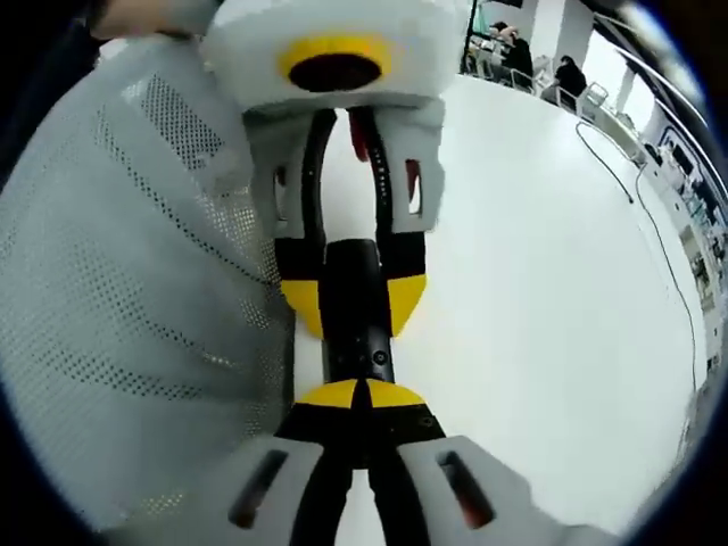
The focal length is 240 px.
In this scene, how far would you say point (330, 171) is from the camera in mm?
226

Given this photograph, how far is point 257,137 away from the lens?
0.264 feet

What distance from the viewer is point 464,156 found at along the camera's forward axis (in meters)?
0.24

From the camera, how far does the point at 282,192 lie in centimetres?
9.4

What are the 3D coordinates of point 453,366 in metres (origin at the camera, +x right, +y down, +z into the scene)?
(0.058, 0.060, 0.137)

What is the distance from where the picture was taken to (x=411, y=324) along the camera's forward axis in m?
0.15

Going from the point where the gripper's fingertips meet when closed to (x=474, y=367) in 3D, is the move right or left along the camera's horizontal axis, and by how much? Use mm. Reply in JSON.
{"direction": "right", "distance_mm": 63}

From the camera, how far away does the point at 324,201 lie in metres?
0.20

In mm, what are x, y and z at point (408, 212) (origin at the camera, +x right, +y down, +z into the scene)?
(20, -26, 98)

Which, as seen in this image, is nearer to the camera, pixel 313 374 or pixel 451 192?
pixel 313 374

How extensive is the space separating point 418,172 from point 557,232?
0.678ft

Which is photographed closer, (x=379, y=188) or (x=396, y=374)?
(x=379, y=188)

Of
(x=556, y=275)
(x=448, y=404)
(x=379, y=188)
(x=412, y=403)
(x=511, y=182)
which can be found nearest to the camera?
(x=412, y=403)

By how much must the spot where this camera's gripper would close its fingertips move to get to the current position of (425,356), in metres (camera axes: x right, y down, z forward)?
(0.029, -0.002, 0.014)

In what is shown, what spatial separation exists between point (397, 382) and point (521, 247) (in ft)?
0.52

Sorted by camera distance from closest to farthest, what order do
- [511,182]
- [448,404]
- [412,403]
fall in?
[412,403] < [448,404] < [511,182]

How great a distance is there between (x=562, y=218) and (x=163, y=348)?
15.91 inches

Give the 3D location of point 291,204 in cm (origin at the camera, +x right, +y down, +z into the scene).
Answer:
(-3.0, -2.9, 9.5)

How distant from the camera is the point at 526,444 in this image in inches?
4.08

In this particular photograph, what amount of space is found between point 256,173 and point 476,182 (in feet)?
0.71

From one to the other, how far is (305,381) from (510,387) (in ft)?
0.45

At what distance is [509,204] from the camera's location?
0.20m

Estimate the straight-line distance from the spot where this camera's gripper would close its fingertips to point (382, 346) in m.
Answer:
0.01

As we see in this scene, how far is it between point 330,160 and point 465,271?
0.17 m

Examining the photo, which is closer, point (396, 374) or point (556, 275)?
point (396, 374)

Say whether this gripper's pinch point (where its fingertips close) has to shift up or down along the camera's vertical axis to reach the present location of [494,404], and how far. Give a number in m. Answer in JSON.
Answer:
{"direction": "down", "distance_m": 0.031}

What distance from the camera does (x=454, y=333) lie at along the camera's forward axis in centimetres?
14.8
